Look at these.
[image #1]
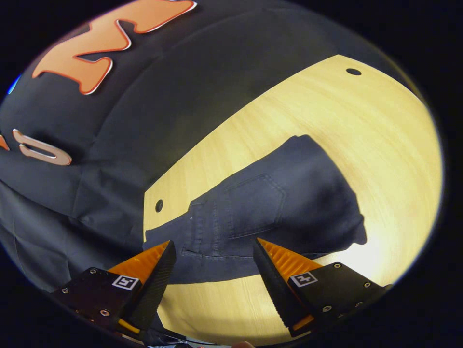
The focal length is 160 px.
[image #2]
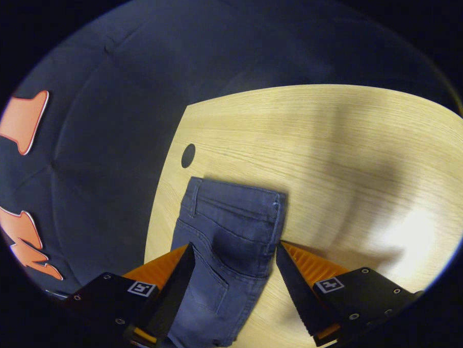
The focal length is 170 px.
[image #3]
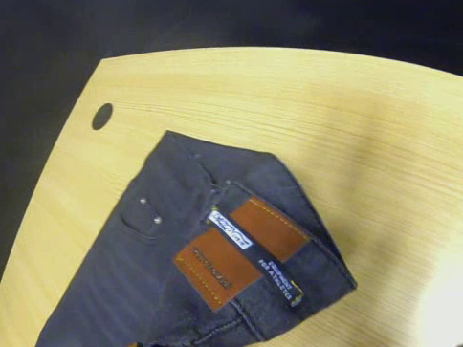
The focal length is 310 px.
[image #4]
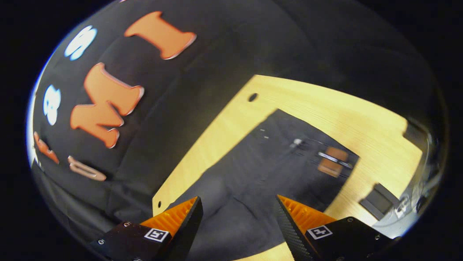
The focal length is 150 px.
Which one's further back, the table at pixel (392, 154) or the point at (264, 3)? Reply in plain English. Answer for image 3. Between the point at (264, 3) and the table at pixel (392, 154), the one that lies farther from the camera is the point at (264, 3).
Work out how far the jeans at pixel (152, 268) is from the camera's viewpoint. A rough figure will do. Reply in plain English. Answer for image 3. In camera coordinates, the jeans at pixel (152, 268) have a depth of 29 cm.
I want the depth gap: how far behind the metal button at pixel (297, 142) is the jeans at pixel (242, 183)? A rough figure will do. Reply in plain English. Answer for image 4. Subtracting the depth of the metal button at pixel (297, 142) from that of the jeans at pixel (242, 183) gives 5 cm.
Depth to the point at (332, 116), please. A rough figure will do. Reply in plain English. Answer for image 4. The point at (332, 116) lies at roughly 29 cm from the camera.
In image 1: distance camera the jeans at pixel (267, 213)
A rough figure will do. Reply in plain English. From the lens, the jeans at pixel (267, 213) are about 24 cm away.
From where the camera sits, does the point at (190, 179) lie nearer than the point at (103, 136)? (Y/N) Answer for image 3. Y
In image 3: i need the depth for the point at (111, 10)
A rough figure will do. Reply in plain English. The range from the camera to the point at (111, 10) is 54 cm.
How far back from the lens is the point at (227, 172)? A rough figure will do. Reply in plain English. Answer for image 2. The camera sees the point at (227, 172) at a depth of 22 cm.
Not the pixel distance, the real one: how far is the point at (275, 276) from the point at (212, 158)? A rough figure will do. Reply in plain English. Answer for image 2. The point at (212, 158) lies at a distance from the point at (275, 276) of about 21 cm.
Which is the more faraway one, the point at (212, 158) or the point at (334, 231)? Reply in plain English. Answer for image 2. Given the point at (212, 158) and the point at (334, 231), the farther one from the lens is the point at (212, 158).
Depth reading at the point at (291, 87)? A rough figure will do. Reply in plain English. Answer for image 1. From the look of it, the point at (291, 87) is 36 cm from the camera.
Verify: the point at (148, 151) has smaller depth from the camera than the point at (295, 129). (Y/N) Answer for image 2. N
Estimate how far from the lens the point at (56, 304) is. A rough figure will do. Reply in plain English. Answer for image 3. The point at (56, 304) sits 37 cm from the camera.
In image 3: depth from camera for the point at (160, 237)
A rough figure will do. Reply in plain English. The depth at the point at (160, 237) is 30 cm.
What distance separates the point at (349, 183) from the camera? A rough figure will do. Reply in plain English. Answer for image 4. The range from the camera to the point at (349, 183) is 18 cm.
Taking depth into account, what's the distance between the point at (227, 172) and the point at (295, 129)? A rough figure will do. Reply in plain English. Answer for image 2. The 3D distance between the point at (227, 172) and the point at (295, 129) comes to 11 cm.
